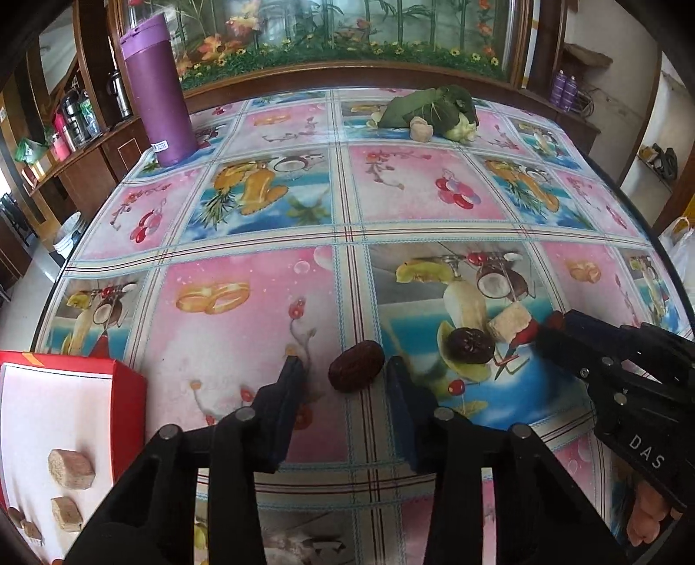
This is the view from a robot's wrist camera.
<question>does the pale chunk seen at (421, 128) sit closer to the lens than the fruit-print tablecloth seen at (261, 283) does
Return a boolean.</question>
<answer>False</answer>
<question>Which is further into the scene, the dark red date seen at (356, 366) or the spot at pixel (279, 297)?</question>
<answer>spot at pixel (279, 297)</answer>
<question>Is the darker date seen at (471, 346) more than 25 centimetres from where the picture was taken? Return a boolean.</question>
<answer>False</answer>
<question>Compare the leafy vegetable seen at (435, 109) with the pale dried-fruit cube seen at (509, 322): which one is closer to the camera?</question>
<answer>pale dried-fruit cube</answer>
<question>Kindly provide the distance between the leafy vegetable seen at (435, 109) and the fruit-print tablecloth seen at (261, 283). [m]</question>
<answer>0.284</answer>
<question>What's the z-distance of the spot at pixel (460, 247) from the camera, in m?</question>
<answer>0.170</answer>
